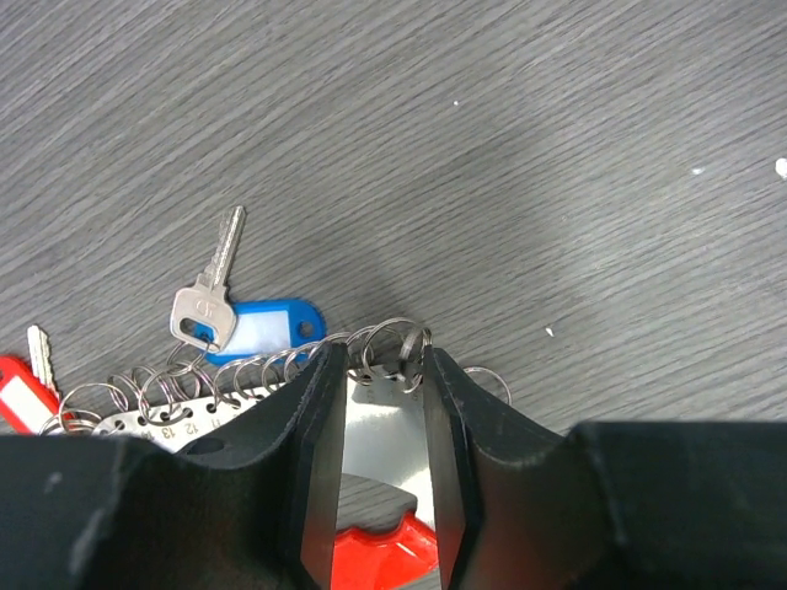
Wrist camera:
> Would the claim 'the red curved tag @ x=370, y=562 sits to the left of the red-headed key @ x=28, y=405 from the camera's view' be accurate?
No
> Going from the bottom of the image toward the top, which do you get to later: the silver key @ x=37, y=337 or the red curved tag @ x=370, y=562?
The silver key
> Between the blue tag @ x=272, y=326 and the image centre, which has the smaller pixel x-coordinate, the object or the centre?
The object
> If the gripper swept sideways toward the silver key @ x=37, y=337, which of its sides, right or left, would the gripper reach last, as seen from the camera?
Left
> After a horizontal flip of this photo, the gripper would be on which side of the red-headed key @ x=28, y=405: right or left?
Left
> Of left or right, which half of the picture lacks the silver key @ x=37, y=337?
Right
